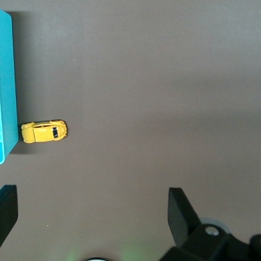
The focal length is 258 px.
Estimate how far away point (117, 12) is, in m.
0.55
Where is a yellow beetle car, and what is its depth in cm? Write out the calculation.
Pixel: (44, 131)
Opposite edges: (20, 133), (66, 129)
Size in pixels = √((66 - 20)² + (133 - 129)²) = 46 px
Real size ≈ 10.9 cm
Depth = focal length · real size / size in pixels = 258 · 10.9 / 46 = 61.1 cm
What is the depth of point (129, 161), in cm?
62.5
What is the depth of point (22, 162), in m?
0.64
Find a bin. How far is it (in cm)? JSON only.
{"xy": [6, 75], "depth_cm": 53.9}
